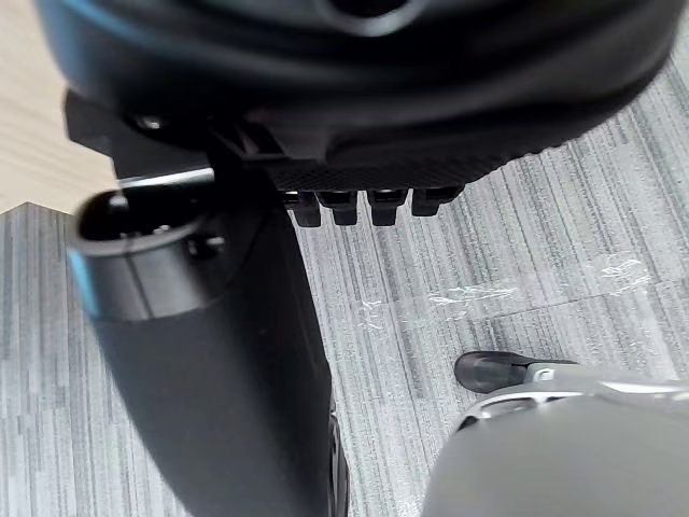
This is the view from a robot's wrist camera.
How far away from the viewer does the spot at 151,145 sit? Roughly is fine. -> 5cm
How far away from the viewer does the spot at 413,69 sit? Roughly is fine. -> 4cm
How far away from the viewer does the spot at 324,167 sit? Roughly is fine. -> 6cm
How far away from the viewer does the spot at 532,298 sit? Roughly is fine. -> 57cm
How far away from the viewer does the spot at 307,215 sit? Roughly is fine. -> 12cm
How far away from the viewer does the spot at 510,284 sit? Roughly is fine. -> 58cm
